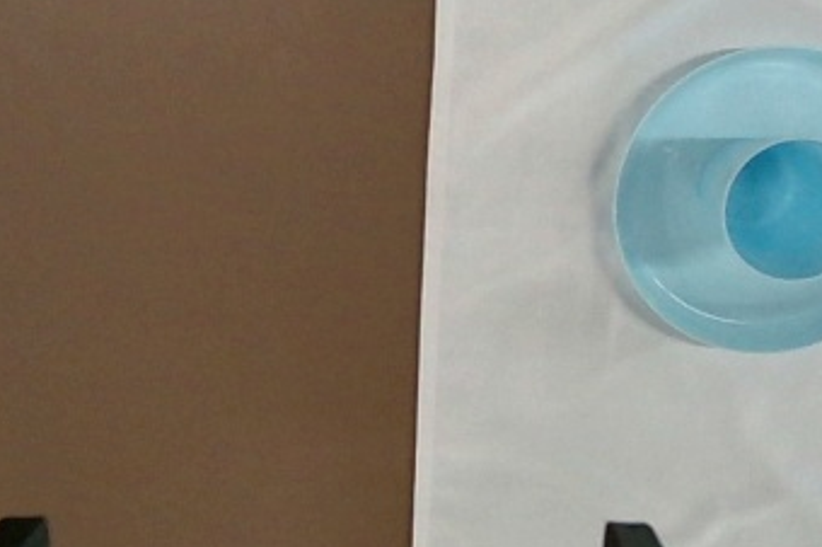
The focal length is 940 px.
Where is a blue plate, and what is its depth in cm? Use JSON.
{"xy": [772, 199], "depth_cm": 54.5}
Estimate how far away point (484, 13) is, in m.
0.552
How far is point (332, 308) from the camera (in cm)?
59.3
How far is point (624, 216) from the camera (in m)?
0.567
